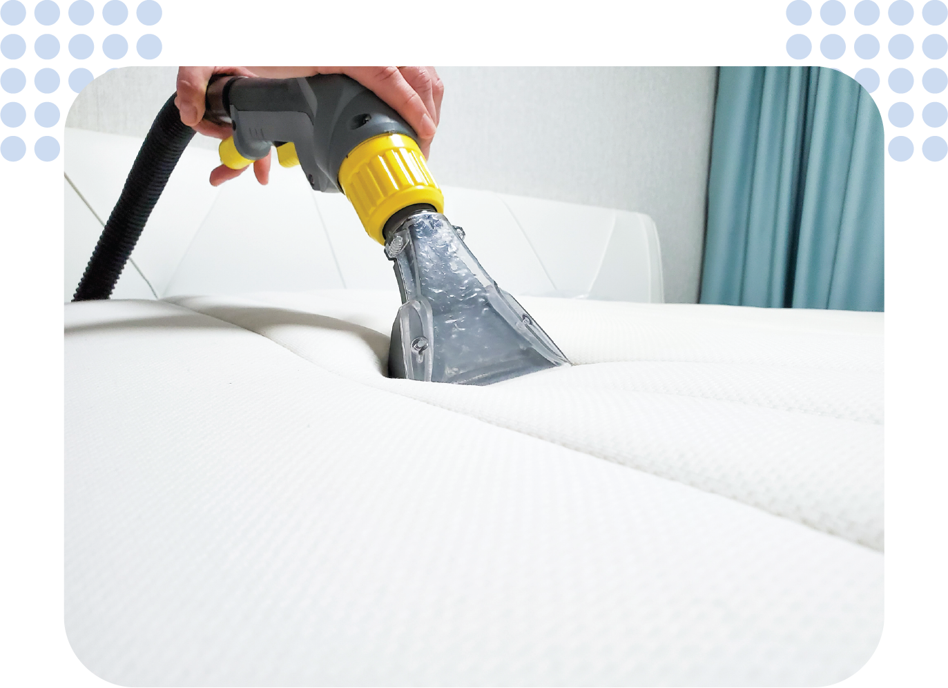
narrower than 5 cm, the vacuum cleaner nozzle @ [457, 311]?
No.
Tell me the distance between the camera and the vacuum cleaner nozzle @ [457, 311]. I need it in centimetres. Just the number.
49.7
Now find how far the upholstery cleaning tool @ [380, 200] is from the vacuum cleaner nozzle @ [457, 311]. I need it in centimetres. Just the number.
11.9
